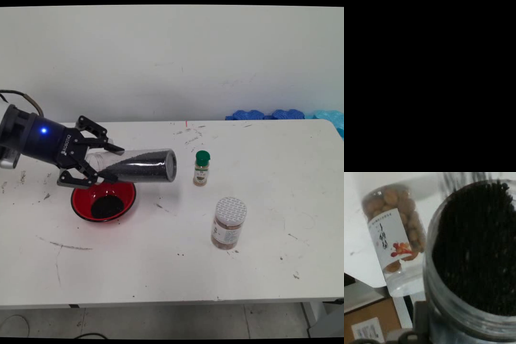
1. point (x=387, y=310) or point (x=382, y=256) nearer to camera
point (x=382, y=256)
2. Q: distance between point (x=413, y=246) and point (x=382, y=256) in cm?
3.7 centimetres
3. camera distance: point (x=360, y=231) less than point (x=365, y=186)?
no
4. In this photo, does point (x=364, y=179) lie less than 20 centimetres from the point the shot was taken from?
no
5. Checking: how far is point (x=413, y=246) from my camera right now in cm?
42.6 centimetres
6. Please report the distance between the lens and point (x=403, y=224). Report lengths in cm.
43.1 centimetres
